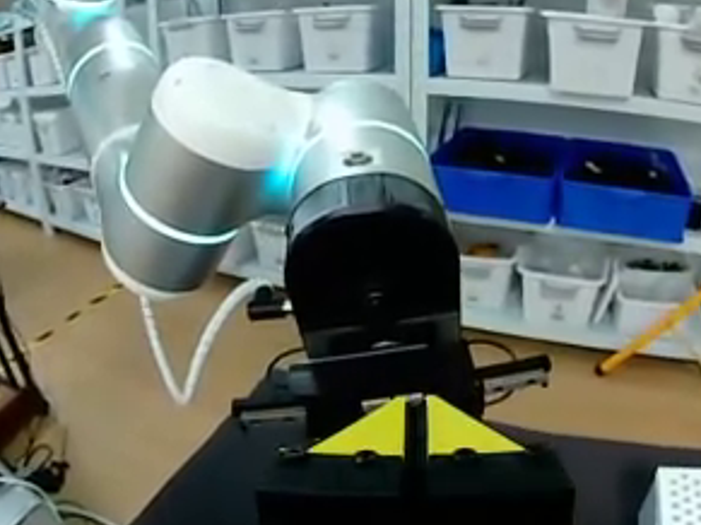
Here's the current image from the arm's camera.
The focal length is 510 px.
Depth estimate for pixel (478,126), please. 200.8 centimetres
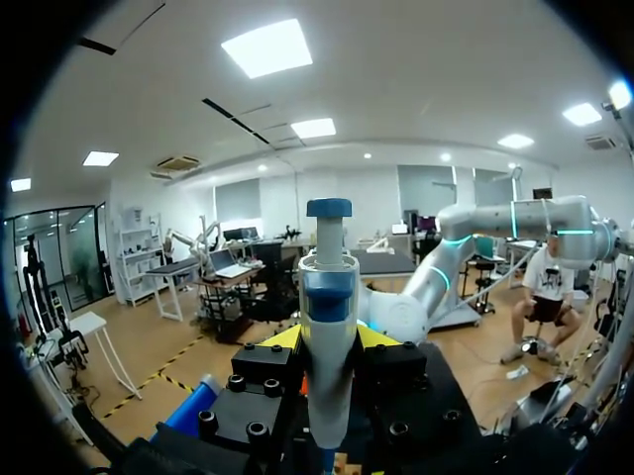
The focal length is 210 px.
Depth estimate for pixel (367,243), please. 371.8 centimetres
